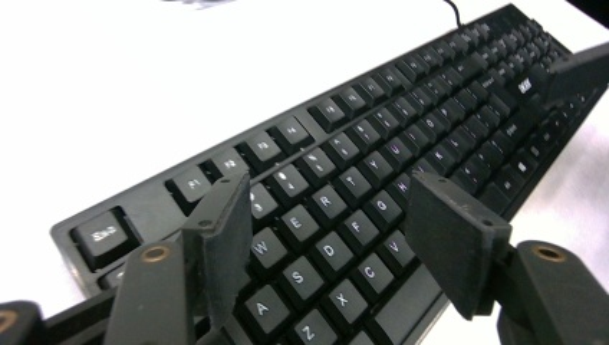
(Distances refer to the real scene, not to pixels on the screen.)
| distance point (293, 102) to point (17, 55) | 0.153m. |
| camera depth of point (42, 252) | 0.127m. |
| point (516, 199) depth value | 0.193m. |
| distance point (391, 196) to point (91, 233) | 0.134m. |
